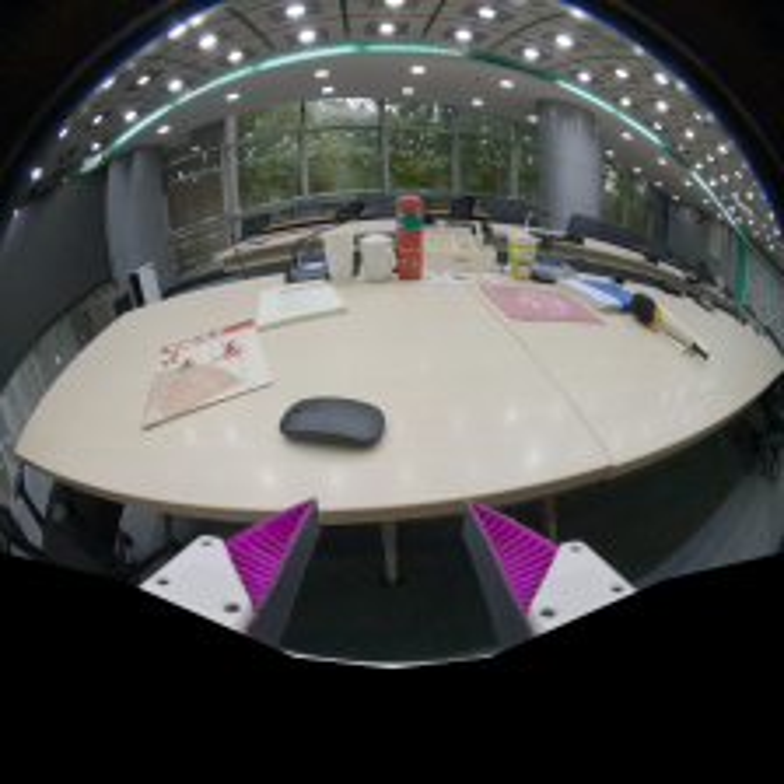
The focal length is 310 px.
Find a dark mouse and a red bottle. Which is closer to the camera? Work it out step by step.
Dark mouse: at (334, 421), depth ≈ 30.0 cm
Red bottle: at (411, 239), depth ≈ 69.9 cm
Comparison: 30.0 < 69.9
Closer to the camera: dark mouse
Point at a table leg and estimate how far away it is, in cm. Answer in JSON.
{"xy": [386, 544], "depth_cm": 82.4}
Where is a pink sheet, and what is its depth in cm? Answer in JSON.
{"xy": [544, 302], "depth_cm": 63.6}
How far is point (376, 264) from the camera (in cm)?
72.4
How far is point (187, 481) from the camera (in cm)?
25.6
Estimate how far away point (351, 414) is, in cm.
30.8
